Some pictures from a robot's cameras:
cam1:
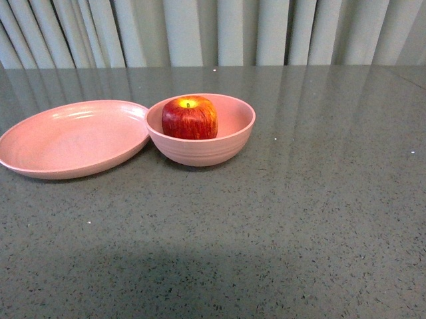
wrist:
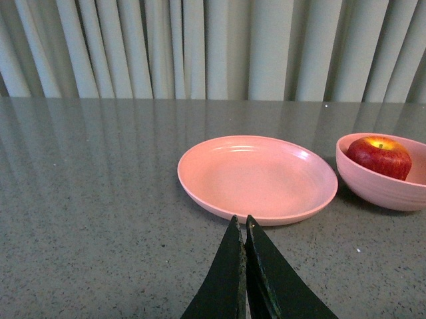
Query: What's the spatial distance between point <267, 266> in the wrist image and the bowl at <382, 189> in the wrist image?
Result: ~25.9 cm
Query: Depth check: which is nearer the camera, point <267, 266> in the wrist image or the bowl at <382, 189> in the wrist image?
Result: point <267, 266> in the wrist image
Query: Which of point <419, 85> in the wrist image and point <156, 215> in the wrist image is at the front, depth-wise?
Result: point <156, 215> in the wrist image
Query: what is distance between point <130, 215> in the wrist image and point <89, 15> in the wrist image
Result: ~53.7 cm
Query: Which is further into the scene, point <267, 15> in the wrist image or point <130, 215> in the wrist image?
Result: point <267, 15> in the wrist image
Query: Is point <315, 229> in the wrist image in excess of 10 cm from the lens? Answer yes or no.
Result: yes
